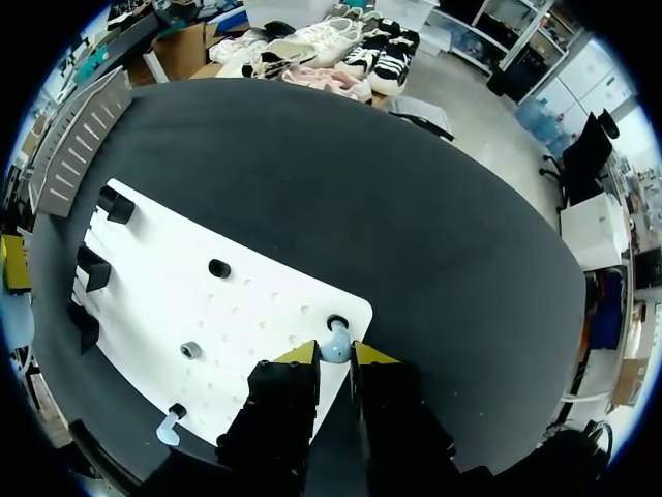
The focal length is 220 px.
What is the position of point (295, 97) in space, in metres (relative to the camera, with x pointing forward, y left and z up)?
(0.168, 0.039, 0.158)

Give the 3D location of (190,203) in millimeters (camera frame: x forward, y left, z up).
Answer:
(142, 115, 45)

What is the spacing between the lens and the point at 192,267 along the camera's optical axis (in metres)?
0.127

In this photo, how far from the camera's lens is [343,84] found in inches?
15.96

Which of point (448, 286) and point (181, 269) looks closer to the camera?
point (181, 269)

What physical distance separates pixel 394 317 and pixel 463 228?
3.76 inches

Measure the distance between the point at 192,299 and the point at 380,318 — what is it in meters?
0.128

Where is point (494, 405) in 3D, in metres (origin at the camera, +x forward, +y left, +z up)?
(0.136, -0.158, -0.145)

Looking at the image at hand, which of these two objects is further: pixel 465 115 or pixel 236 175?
pixel 465 115

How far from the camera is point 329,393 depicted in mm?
122

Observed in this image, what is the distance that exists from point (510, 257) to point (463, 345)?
0.098 metres

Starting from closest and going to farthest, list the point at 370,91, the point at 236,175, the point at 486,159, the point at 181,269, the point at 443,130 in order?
the point at 181,269, the point at 236,175, the point at 370,91, the point at 443,130, the point at 486,159

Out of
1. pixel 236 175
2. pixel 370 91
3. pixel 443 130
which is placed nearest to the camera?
pixel 236 175

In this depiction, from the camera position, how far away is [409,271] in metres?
0.148

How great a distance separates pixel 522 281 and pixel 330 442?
227mm

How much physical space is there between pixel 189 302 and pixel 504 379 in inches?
10.97

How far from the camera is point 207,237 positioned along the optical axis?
0.131 meters

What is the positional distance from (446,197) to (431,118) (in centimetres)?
135.2

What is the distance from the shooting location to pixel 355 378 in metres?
0.087

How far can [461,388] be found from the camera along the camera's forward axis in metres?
0.137

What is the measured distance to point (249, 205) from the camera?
0.478 feet

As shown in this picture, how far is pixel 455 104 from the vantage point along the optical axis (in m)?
1.220

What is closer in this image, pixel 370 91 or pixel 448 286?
pixel 448 286
